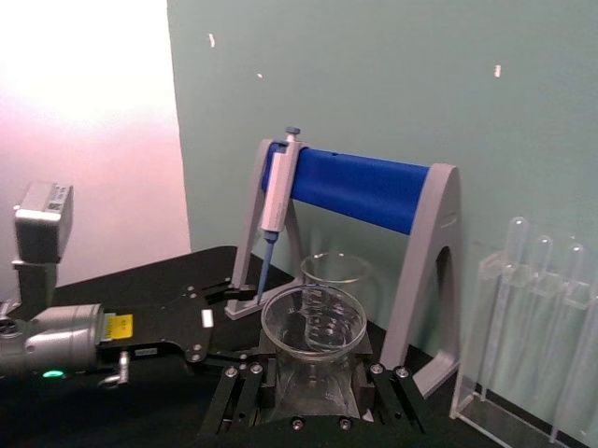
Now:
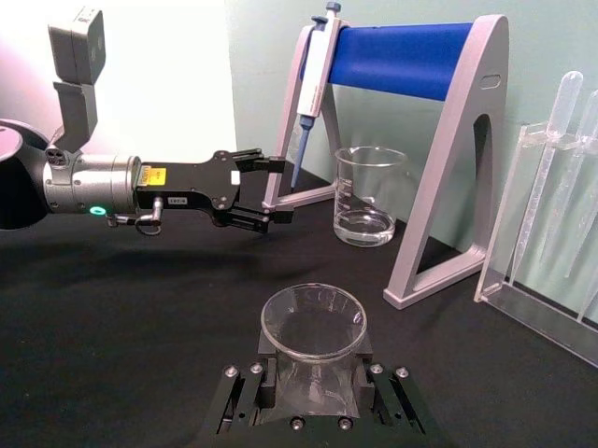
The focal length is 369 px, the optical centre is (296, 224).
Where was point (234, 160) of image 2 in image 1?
[203, 294]
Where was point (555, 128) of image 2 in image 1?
[509, 262]
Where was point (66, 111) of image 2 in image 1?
[25, 285]
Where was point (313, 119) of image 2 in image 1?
[277, 233]
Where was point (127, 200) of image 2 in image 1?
[89, 359]
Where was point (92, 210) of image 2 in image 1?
[45, 374]
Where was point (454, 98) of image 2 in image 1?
[419, 233]
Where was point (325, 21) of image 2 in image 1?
[286, 144]
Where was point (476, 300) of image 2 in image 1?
[452, 416]
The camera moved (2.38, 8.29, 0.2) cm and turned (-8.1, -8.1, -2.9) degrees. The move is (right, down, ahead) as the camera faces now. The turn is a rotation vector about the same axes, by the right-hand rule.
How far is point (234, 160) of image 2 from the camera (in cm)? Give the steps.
Match in image 1: (203, 294)
Lens distortion: small
Corrected for the turn = (203, 294) rotated by (8.1, 8.1, 2.9) degrees = (256, 237)
Parallax in y = 237 - 160 = 77 px
Pixels from centre = 237 - 224 = 13 px
Depth = (focal length * move down - pixels from centre * move ahead) / parallax = (369 * 8.29 - 13 * 0.2) / 77 = (3059.01 - 2.6) / 77 = 3056.41 / 77 = 39.7 cm
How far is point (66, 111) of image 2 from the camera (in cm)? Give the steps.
Match in image 1: (25, 285)
Lens distortion: small
Corrected for the turn = (25, 285) rotated by (8.1, 8.1, 2.9) degrees = (99, 218)
Parallax in y = 218 - 111 = 107 px
Pixels from centre = 218 - 224 = -6 px
Depth = (focal length * move down - pixels from centre * move ahead) / parallax = (369 * 8.29 - (-6) * 0.2) / 107 = (3059.01 - (-1.2)) / 107 = 3060.21 / 107 = 28.6 cm
